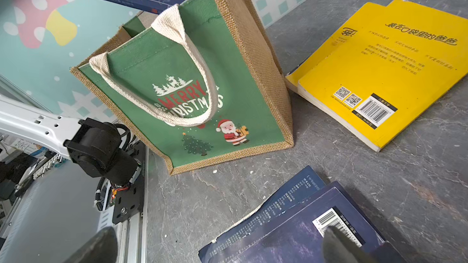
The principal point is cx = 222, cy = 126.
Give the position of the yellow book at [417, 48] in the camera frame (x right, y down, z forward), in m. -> [0.274, -0.093, 0.299]
